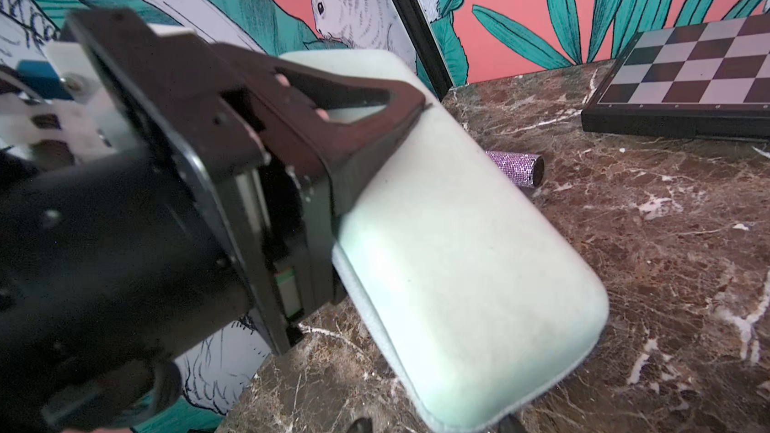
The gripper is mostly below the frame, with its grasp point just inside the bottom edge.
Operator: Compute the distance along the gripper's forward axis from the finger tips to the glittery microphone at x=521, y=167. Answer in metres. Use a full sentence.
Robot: The glittery microphone at x=521, y=167 lies ahead of the gripper tips, along the gripper axis, by 0.309 metres.
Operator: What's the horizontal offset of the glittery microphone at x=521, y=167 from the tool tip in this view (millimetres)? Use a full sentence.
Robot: Seen from the wrist camera, the glittery microphone at x=521, y=167 is offset from the fingertips by 102 millimetres to the right.
